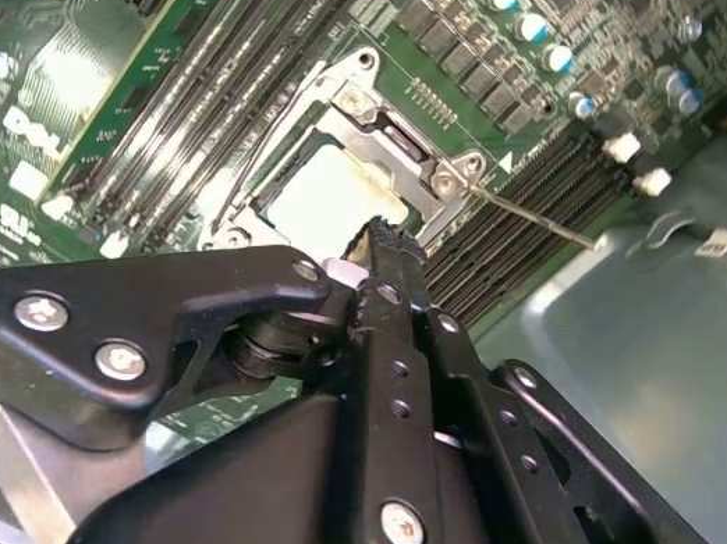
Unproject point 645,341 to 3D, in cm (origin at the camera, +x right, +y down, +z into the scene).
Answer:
(9.6, 2.4, 19.0)

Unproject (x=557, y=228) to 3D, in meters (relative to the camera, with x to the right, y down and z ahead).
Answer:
(0.077, -0.017, 0.224)

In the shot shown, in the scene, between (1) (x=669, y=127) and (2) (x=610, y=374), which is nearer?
(2) (x=610, y=374)

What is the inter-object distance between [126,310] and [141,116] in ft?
0.454

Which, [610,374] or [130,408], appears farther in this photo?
[610,374]

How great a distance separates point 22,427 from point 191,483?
0.022 m

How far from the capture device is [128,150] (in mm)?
198

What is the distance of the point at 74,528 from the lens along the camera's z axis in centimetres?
5.7

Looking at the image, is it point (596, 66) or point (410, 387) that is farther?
point (596, 66)

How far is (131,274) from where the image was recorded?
84 millimetres

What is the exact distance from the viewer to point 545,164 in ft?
0.696

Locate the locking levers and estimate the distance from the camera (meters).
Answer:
[534, 219], 0.222 meters

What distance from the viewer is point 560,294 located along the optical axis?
23.7 cm

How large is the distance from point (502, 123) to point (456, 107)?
18 millimetres

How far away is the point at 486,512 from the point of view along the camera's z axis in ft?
0.255

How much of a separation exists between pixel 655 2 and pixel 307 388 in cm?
17.8

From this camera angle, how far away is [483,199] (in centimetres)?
22.1

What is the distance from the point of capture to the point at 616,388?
187 millimetres
